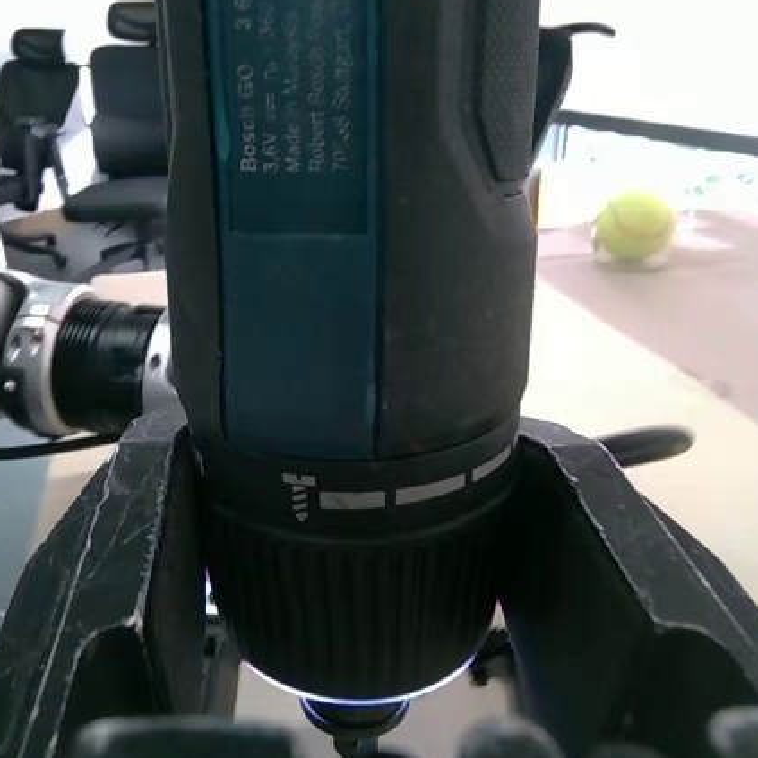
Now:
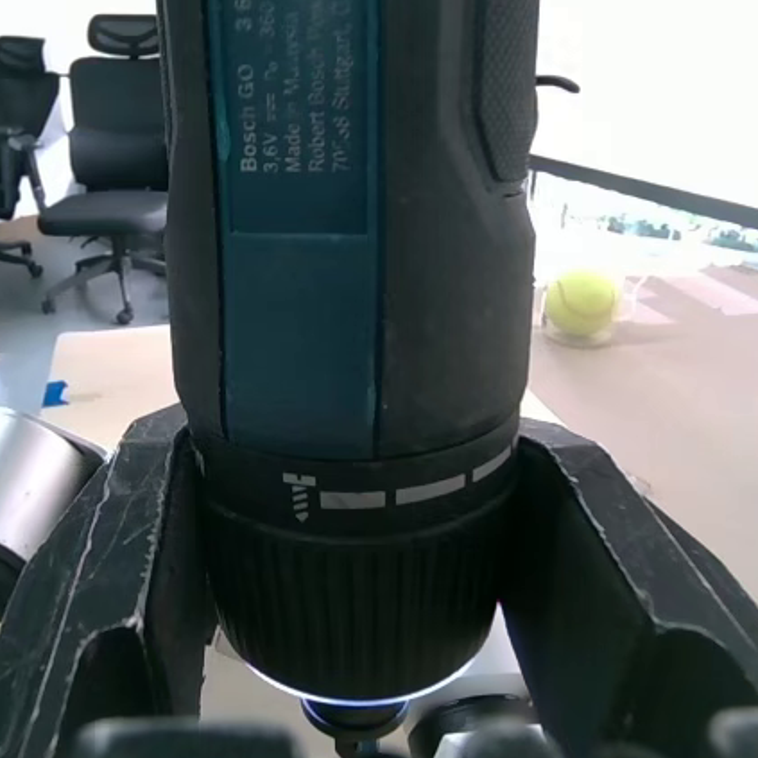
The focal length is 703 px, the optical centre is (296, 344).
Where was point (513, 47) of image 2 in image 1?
on the gripper
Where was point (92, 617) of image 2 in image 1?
on the gripper
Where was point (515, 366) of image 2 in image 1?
on the gripper
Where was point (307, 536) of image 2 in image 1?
on the gripper
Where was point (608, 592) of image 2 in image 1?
on the gripper
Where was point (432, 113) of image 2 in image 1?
on the gripper
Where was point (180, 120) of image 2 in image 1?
on the gripper
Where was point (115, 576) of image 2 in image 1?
on the gripper
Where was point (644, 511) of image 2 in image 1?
on the gripper
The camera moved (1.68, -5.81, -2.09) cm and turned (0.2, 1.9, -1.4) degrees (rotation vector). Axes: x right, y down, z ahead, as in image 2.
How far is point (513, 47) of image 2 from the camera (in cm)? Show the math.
Match in image 1: it moves with the camera, so can't triangulate
Depth by eye ~ 6.2 cm
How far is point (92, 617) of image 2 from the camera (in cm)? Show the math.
Match in image 1: it moves with the camera, so can't triangulate
Depth by eye ~ 5.8 cm
